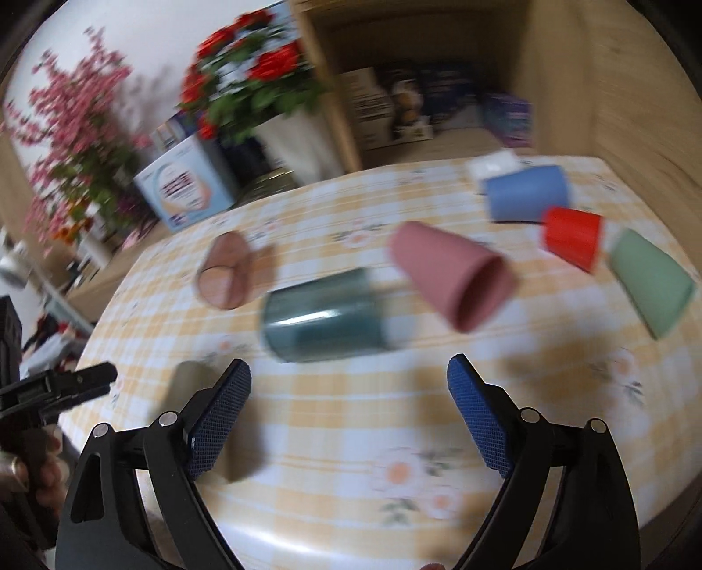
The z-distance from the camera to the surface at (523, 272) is 9.2 inches.
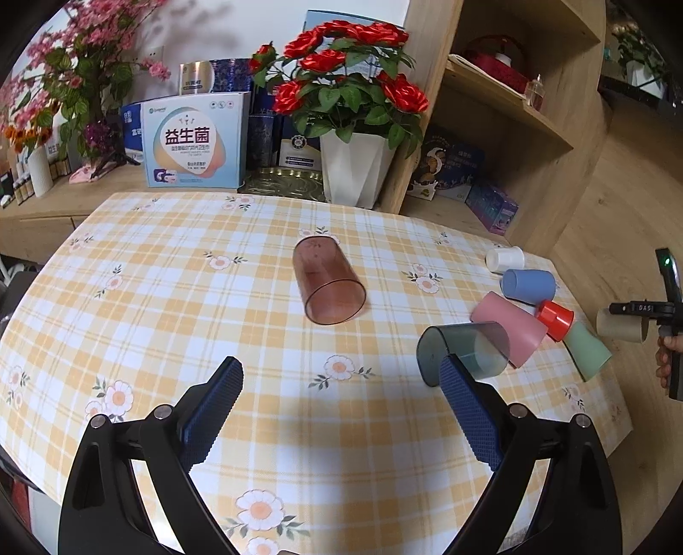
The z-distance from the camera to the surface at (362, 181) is 20.0 inches.
